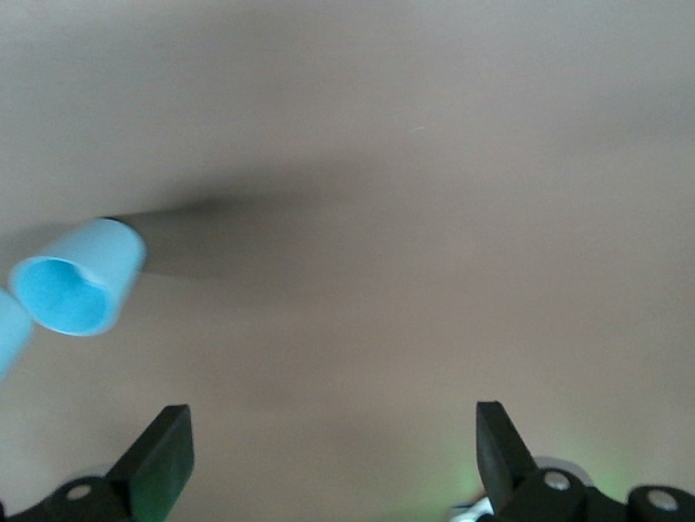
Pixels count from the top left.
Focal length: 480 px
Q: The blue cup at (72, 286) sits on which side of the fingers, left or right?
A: In the photo, the blue cup at (72, 286) is found to the left of the gripper.
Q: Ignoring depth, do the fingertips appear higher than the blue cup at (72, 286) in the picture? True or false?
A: False.
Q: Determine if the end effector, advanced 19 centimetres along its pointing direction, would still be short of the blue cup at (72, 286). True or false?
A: True
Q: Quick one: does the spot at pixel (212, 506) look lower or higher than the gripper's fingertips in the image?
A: In the image, the spot at pixel (212, 506) appears lower than the gripper's fingertips.
